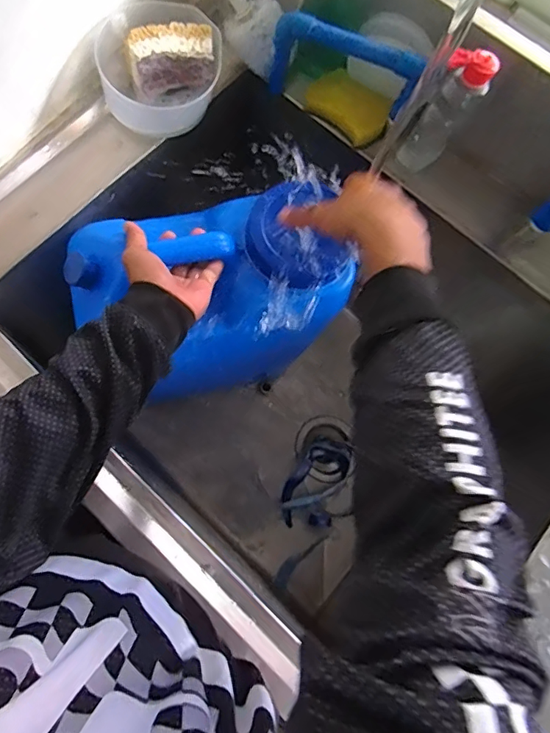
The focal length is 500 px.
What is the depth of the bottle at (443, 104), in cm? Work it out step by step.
Endpoints: (484, 49), (412, 173)
Real size ~ 16.0 cm
Size in the image = sqrt((484 - 412)**2 + (173 - 49)**2) = 143 px
Distance = focal length * real size / size in the image = 500 * 16.0 / 143 = 55.9 cm
